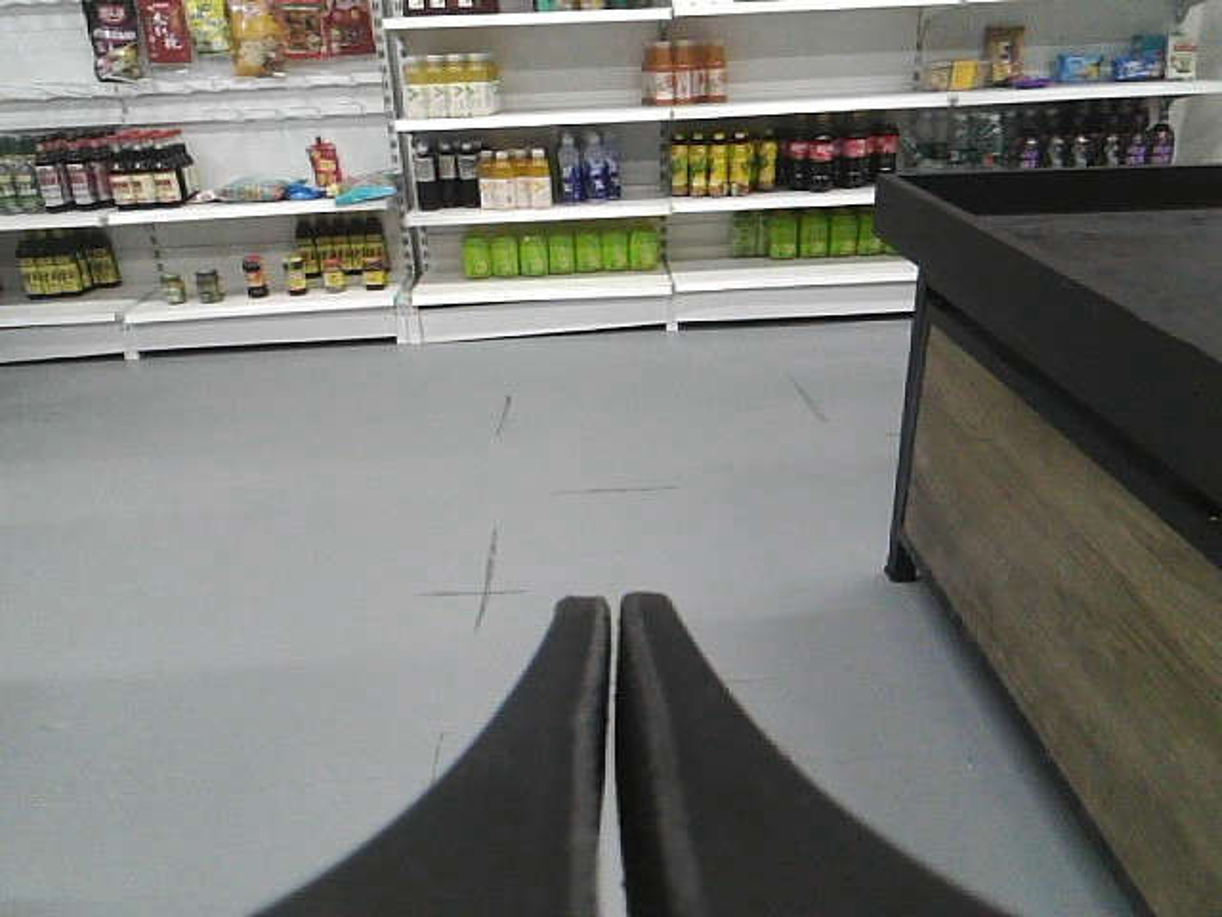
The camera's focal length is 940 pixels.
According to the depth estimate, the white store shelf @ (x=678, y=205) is 315.4 cm from the camera.
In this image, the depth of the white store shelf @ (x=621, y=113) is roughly 308.6 cm.
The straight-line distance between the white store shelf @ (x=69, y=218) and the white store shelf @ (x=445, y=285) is 120.2 cm.
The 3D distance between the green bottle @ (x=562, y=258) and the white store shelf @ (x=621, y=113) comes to 53.7 cm.
